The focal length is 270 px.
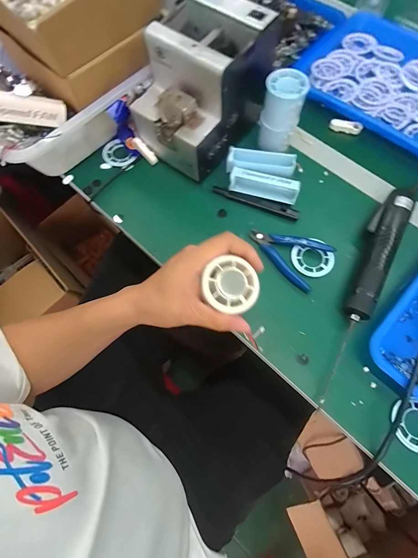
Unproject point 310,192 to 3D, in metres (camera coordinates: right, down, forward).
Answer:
(0.164, -0.140, 0.437)

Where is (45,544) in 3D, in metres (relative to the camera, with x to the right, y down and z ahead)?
(-0.110, 0.179, 0.183)

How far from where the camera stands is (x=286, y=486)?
37.38 inches

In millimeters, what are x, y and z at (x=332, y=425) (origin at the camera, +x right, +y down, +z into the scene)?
(316, 374, 697)

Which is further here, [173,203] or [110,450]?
[173,203]

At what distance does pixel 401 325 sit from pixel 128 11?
1.997 ft

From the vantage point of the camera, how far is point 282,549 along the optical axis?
34.69 inches

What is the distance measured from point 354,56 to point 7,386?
0.76m

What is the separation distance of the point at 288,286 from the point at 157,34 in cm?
36.2

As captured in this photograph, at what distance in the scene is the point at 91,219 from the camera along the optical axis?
1.07 meters

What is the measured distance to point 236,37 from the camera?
0.36 meters

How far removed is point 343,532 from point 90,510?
0.98m

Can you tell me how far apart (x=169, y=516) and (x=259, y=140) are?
1.771ft

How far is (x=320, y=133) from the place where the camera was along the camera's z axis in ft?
1.61

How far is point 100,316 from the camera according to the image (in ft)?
1.03

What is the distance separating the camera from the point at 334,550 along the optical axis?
2.323 feet

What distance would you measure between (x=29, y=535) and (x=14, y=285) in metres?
0.82

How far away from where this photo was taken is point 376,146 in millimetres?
473

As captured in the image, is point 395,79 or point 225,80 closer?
point 225,80

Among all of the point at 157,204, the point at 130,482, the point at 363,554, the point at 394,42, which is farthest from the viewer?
the point at 363,554

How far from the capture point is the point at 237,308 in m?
0.27

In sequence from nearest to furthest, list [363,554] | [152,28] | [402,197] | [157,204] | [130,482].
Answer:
[130,482]
[152,28]
[402,197]
[157,204]
[363,554]

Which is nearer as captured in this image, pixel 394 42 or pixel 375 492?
pixel 394 42
